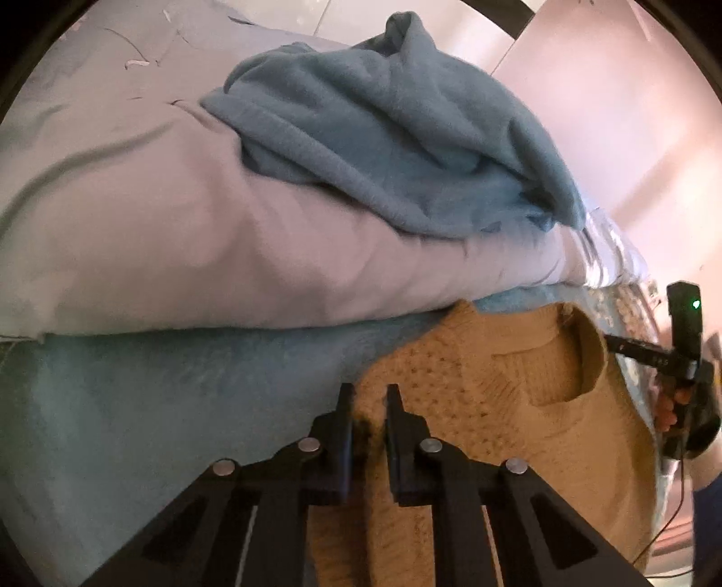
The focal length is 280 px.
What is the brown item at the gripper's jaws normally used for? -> It is normally worn on the upper body to keep a person warm.
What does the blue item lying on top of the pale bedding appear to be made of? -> Soft, fleecy fabric
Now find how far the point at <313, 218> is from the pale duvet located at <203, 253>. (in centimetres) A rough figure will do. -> approx. 5cm
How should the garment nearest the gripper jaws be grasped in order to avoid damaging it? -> Gently, without snagging the knit
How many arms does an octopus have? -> Eight arms
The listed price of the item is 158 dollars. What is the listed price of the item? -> The listed price of the item is 158 dollars.
